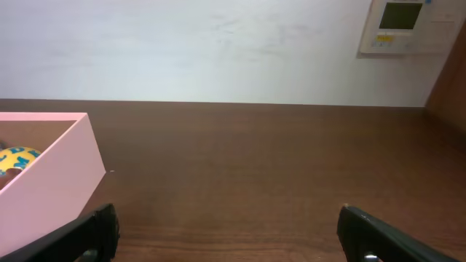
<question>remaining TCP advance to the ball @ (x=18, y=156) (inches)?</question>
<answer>That'd be 7.0 in.</answer>
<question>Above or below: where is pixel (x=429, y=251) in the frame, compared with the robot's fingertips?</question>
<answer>In the frame, pixel (x=429, y=251) is below the robot's fingertips.</answer>
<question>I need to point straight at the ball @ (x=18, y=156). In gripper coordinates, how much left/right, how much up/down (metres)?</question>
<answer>Move the gripper 0.266 m to the left and 0.080 m down.</answer>
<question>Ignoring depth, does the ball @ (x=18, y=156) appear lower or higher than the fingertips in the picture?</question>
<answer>The ball @ (x=18, y=156) is higher in the picture.</answer>
